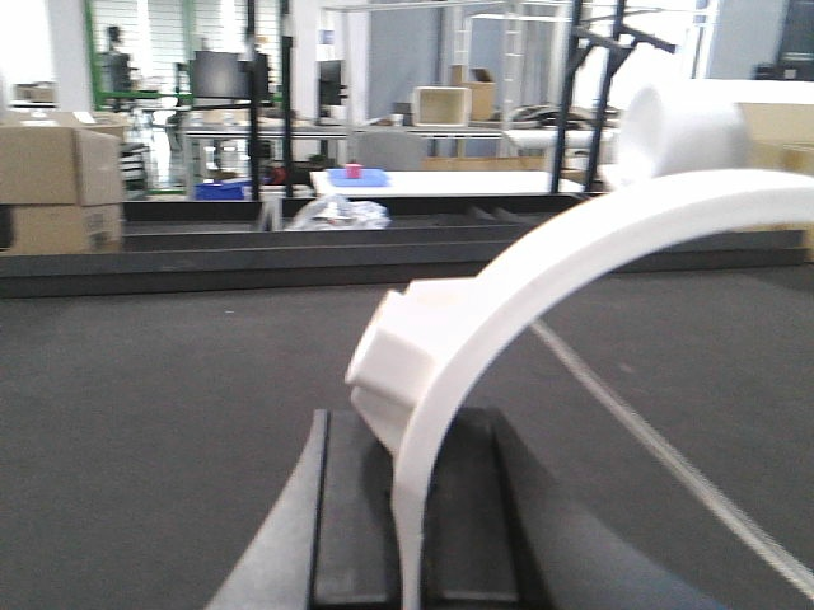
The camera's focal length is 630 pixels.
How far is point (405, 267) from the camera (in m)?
1.101
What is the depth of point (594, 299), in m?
1.145
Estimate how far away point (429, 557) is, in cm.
7.7
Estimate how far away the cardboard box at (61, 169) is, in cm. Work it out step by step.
Actual span ≈ 11.7 cm
Endpoints: (61, 127), (61, 203)
Apparent span = 203 − 127 = 76 px
Depth = focal length × actual span / apparent span = 630 × 11.7 / 76 = 97.0 cm
